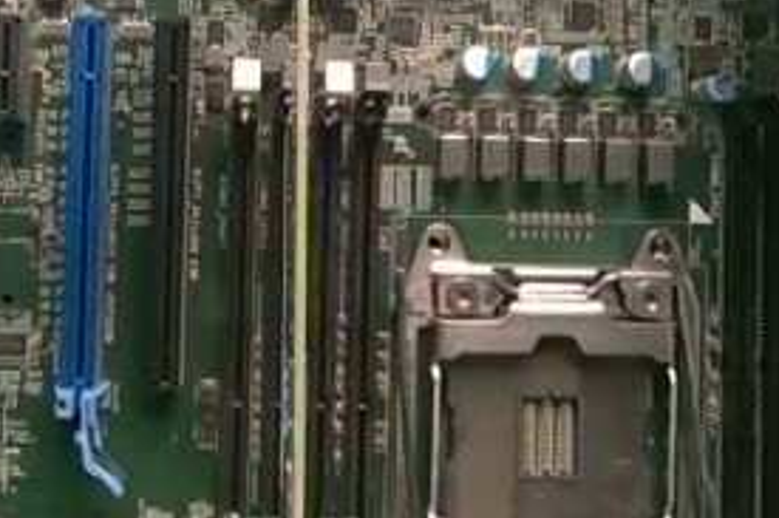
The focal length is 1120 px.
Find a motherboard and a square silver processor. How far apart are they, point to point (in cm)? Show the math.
Motherboard: at (97, 213), depth ~ 27.5 cm
Square silver processor: at (545, 366), depth ~ 27.7 cm
Offset across the image ~ 11.7 cm
Depth offset = 27.7 - 27.5 = 0.2 cm
Total distance = sqrt(offset across the image**2 + depth offset**2) = sqrt(11.7**2 + 0.2**2) = 11.7 cm
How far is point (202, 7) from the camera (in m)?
0.28
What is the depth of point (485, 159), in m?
0.28
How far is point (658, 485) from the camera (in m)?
0.28
